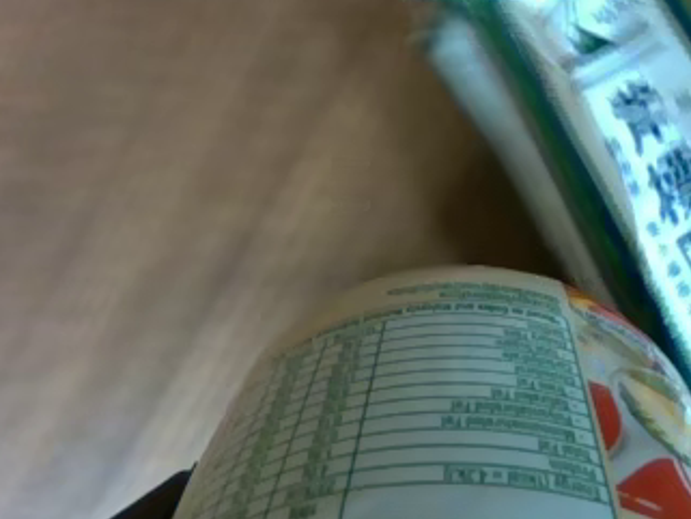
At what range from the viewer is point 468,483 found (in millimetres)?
61

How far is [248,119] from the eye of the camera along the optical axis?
0.146m

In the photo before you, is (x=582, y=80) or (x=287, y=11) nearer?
(x=582, y=80)

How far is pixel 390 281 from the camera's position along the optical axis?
0.092m

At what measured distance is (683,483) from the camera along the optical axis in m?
0.064

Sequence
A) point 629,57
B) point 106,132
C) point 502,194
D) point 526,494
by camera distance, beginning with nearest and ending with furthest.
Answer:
point 526,494, point 629,57, point 502,194, point 106,132

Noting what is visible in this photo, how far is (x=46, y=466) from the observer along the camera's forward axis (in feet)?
0.509

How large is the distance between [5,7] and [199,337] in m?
0.082

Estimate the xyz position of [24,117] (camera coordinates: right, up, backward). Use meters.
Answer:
(-0.066, 0.030, -0.158)

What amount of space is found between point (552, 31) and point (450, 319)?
0.183 ft

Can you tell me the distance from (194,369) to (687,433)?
0.101m

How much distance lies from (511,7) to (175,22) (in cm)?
7.4

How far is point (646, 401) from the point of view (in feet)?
0.241

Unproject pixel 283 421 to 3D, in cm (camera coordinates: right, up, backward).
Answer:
(-0.6, -1.7, -7.7)

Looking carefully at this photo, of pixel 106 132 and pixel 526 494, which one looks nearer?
pixel 526 494

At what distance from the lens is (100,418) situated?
0.153m

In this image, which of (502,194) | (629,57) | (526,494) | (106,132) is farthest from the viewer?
(106,132)

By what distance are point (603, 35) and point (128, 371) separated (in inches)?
4.42

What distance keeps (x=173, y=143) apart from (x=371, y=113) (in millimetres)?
41

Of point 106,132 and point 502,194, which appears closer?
point 502,194

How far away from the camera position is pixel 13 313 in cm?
15.8

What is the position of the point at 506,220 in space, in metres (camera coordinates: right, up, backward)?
(0.032, 0.008, -0.133)

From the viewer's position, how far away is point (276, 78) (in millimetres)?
145
